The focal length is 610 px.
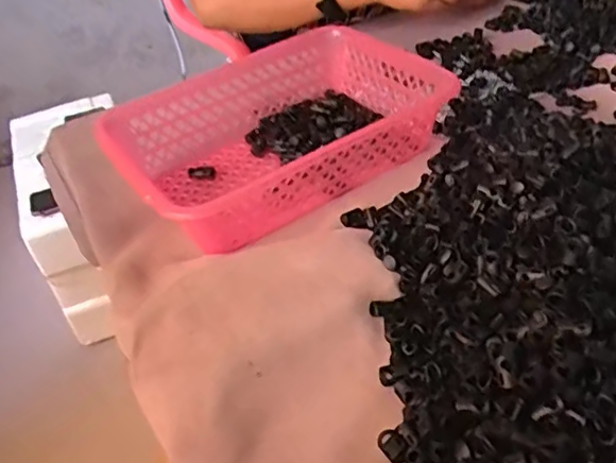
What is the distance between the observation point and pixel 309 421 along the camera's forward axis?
1.278ft

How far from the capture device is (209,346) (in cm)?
42.8

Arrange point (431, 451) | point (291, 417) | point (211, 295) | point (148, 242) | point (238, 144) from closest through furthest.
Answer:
point (431, 451) → point (291, 417) → point (211, 295) → point (148, 242) → point (238, 144)

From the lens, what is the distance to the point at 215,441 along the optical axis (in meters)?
0.387

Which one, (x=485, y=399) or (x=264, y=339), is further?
(x=264, y=339)

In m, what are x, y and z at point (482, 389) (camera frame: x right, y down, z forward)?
(0.104, 0.094, 0.361)

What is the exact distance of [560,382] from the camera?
339 millimetres

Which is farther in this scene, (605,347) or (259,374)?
(259,374)

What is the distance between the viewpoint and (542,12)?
0.814 metres

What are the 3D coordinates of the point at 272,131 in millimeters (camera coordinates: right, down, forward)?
(-38, -107, 646)

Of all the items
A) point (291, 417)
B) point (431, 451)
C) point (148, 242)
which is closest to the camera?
point (431, 451)

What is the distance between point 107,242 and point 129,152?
10.3 cm

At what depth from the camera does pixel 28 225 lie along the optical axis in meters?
0.914

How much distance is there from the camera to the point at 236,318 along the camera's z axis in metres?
0.439

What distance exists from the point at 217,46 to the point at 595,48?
2.235ft

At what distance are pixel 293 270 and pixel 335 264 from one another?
0.107 feet

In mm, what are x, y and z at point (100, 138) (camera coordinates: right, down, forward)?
(-201, -90, 587)

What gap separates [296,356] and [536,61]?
19.05 inches

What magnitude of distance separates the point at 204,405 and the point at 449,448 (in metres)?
0.160

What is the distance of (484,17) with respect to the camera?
835 mm

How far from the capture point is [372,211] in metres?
0.518

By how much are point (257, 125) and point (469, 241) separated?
31.1 centimetres

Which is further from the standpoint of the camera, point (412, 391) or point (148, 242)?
point (148, 242)
